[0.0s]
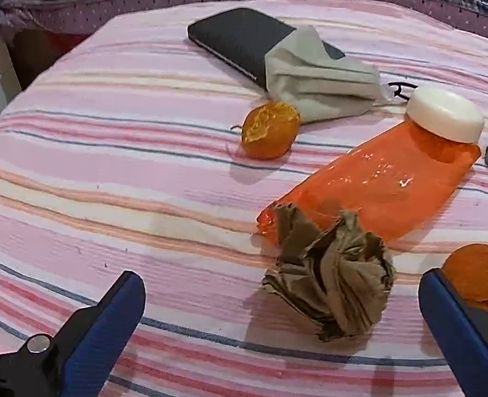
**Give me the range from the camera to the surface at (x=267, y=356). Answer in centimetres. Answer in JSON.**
{"result_cm": 12.2}

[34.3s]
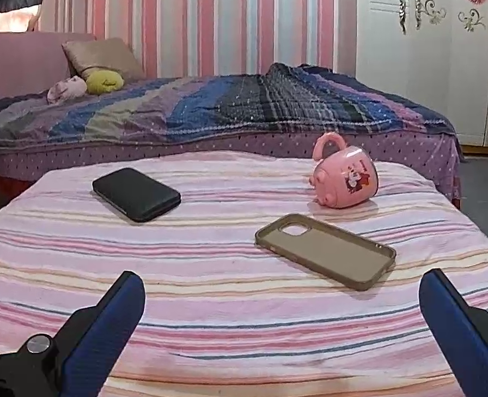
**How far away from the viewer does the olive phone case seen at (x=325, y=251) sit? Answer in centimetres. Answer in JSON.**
{"result_cm": 35.5}

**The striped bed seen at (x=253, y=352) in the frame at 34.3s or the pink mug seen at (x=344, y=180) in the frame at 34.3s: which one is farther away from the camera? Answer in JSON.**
{"result": "pink mug"}

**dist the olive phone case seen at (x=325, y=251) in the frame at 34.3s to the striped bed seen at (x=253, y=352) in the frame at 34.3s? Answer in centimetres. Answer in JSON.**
{"result_cm": 15.6}

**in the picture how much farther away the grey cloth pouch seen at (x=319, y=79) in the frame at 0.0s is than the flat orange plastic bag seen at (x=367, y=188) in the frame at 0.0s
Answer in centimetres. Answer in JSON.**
{"result_cm": 4.4}

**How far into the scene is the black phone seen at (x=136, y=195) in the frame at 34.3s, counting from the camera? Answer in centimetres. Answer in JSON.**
{"result_cm": 47.4}

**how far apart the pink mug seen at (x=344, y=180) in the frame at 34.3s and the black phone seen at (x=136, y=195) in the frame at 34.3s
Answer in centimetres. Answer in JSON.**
{"result_cm": 29.2}

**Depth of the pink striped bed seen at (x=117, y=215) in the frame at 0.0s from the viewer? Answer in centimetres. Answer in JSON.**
{"result_cm": 17.4}

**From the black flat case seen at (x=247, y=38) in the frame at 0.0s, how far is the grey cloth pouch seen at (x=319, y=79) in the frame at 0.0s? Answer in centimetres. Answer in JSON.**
{"result_cm": 10.3}

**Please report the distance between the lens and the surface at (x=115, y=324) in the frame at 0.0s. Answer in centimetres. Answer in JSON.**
{"result_cm": 9.1}

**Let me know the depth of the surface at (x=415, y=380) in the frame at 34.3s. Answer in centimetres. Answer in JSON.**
{"result_cm": 19.0}

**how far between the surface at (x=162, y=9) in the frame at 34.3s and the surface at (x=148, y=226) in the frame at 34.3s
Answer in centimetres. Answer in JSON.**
{"result_cm": 284.3}

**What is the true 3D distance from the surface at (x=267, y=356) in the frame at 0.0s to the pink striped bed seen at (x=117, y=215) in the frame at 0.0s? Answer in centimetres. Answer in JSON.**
{"result_cm": 10.6}

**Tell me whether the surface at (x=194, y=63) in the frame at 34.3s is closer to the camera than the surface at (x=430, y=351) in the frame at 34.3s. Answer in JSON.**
{"result": false}

